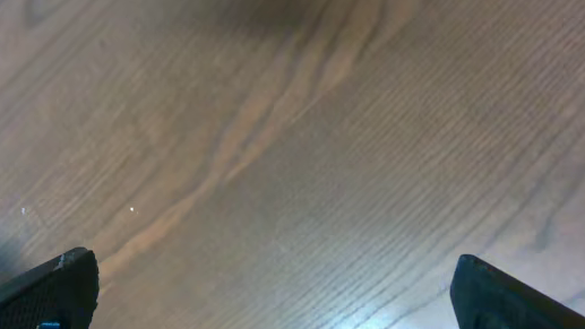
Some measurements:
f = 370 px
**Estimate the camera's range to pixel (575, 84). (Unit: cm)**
approx. 25.4cm

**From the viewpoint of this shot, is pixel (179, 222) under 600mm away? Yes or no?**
yes

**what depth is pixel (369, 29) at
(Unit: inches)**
approx. 11.0in

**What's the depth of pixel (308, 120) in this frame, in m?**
approx. 0.290m

